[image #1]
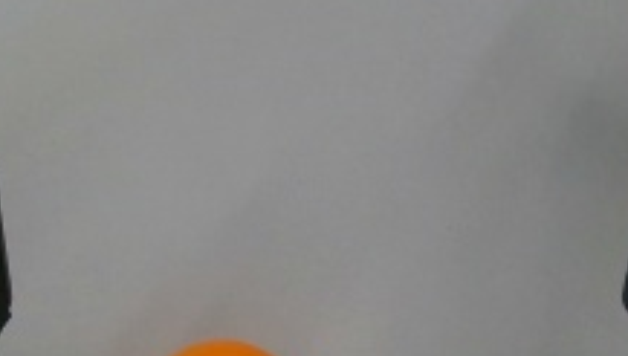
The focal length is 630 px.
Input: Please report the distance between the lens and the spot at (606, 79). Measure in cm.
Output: 28.3
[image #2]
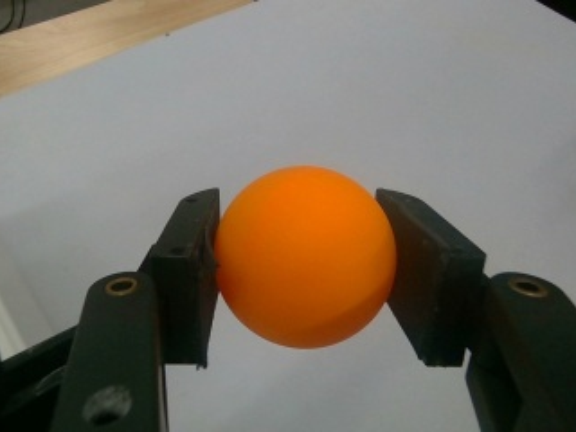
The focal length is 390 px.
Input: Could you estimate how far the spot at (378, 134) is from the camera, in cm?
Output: 32.1
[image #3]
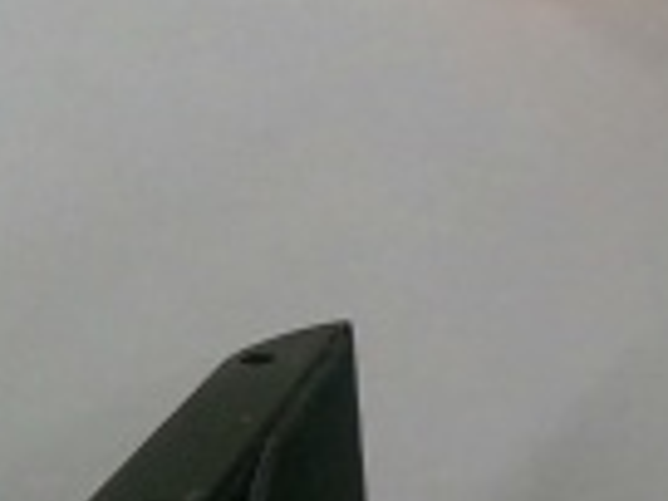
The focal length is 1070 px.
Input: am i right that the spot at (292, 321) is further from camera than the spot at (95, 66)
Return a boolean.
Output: False
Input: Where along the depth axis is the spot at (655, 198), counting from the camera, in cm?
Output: 18.4
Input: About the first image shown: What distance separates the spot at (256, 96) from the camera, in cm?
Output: 22.9
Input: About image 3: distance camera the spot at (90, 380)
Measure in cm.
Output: 15.8
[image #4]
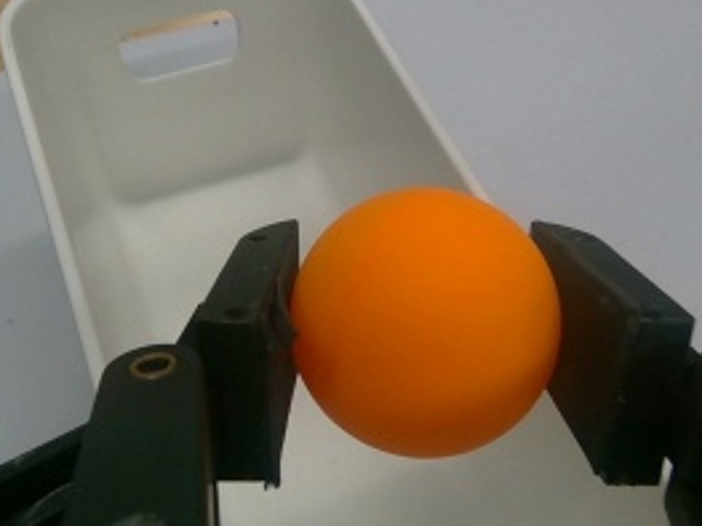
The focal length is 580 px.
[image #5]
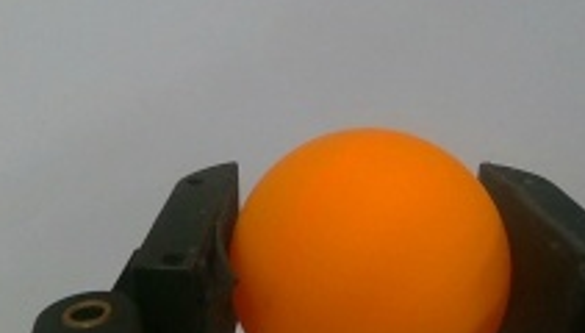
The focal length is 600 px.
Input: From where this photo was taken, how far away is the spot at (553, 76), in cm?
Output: 31.8
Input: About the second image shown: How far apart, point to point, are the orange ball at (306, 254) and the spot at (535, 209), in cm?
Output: 28.9
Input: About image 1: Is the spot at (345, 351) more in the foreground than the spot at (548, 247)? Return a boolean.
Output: True
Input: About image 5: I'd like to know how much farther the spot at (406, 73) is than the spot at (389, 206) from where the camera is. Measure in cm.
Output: 22.7
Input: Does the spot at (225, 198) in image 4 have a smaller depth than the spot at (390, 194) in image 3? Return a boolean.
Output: False
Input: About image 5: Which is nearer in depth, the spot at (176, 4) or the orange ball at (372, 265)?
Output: orange ball at (372, 265)
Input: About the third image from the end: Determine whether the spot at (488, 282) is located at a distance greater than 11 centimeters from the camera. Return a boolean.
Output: True
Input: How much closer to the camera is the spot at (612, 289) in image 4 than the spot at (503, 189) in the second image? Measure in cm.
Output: 23.2
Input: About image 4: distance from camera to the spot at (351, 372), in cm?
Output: 8.4
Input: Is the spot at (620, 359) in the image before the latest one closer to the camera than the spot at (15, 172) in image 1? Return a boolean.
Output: True
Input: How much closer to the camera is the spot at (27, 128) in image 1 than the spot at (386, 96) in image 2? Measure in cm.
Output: 14.9
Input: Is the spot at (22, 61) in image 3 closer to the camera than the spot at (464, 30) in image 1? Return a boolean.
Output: True
